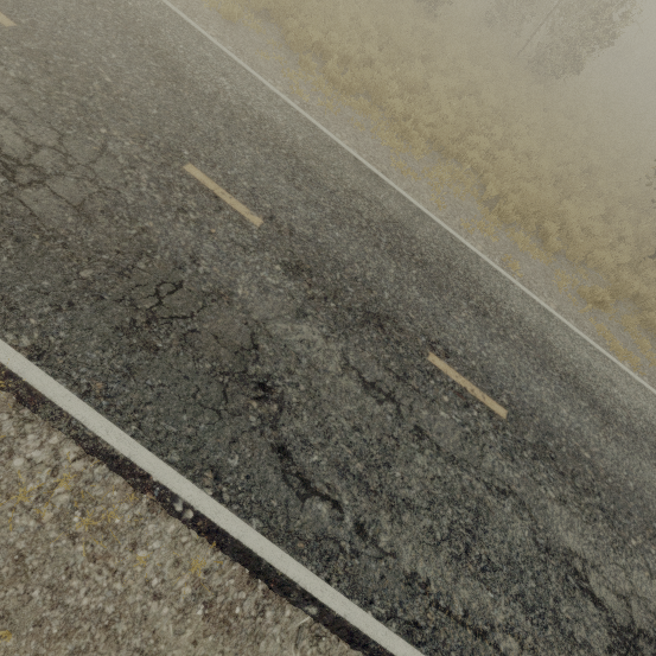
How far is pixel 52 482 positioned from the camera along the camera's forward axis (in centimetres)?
365

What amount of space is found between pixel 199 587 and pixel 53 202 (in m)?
4.86

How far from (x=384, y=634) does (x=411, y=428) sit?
92.3 inches

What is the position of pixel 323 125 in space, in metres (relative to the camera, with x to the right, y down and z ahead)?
(-0.13, -4.67, 8.56)

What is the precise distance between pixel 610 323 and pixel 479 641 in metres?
8.65

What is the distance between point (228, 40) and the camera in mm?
8504

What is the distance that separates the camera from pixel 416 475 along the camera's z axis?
5.28 meters

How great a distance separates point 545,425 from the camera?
684cm

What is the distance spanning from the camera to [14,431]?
3.67 meters

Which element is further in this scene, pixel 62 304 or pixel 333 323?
pixel 333 323

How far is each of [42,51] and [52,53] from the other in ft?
0.46

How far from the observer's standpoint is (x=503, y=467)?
5.99m

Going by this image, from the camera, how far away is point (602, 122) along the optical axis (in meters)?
19.1

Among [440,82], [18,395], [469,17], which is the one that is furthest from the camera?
[469,17]

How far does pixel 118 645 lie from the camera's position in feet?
11.1

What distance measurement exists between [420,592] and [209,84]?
890 cm

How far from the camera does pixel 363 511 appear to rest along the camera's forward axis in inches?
187

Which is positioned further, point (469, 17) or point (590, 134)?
point (469, 17)

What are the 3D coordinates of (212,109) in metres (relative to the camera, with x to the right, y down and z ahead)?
(-2.15, -4.05, 6.79)

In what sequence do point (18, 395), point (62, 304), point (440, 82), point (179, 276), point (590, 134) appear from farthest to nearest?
point (590, 134) → point (440, 82) → point (179, 276) → point (62, 304) → point (18, 395)

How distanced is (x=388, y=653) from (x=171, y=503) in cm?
285

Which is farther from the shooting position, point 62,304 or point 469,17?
point 469,17

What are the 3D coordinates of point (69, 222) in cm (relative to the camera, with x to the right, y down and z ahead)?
(-332, -135, 464)
